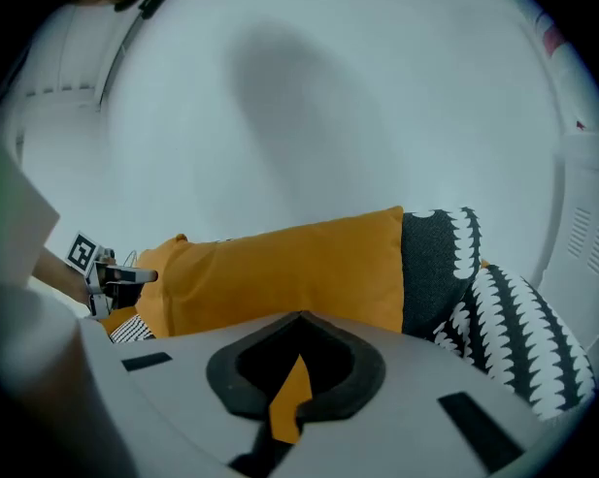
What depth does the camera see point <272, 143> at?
0.300 metres from the camera.
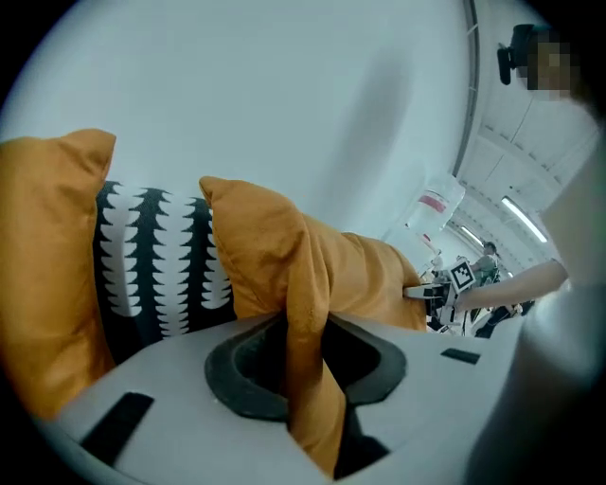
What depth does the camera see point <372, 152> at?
0.353 metres from the camera.
